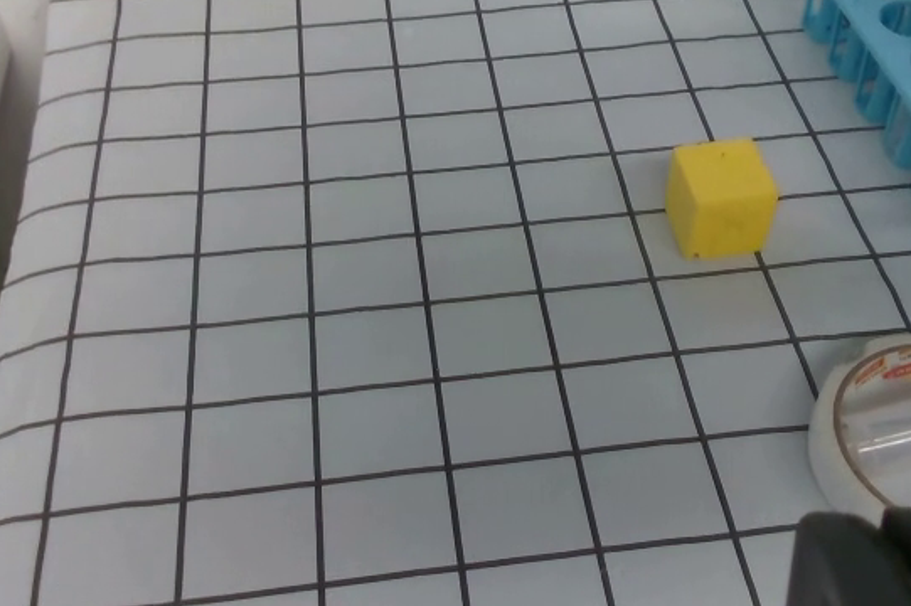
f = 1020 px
<question>Ignore everything else; how wide is the yellow cube?
a. 7.6cm
b. 5.2cm</question>
<answer>b. 5.2cm</answer>
